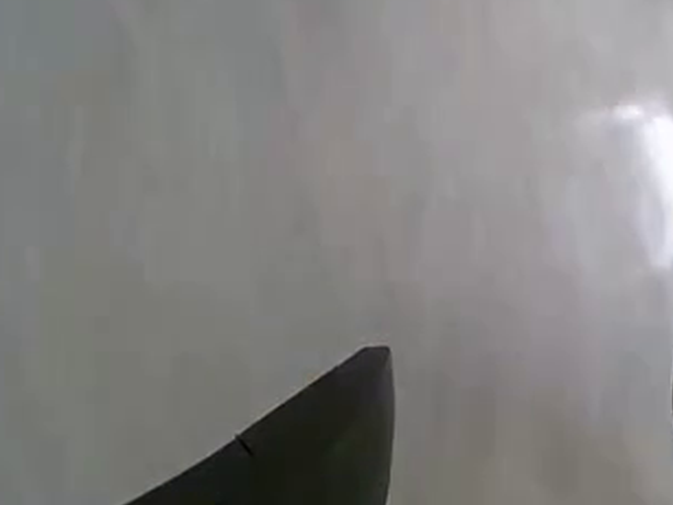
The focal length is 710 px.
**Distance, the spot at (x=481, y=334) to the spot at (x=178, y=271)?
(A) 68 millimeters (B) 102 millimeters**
(B) 102 millimeters

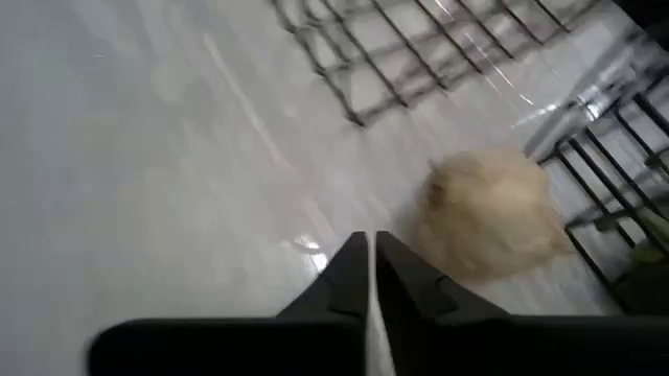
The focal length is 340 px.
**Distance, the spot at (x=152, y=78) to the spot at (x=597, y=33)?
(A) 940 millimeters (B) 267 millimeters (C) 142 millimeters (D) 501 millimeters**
(B) 267 millimeters

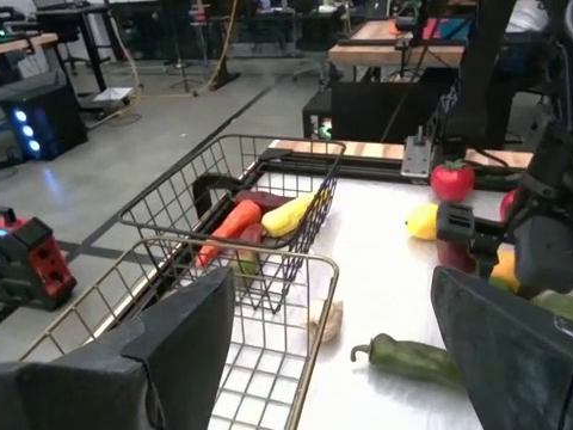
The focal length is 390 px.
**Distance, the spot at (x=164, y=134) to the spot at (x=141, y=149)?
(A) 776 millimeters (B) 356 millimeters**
(B) 356 millimeters

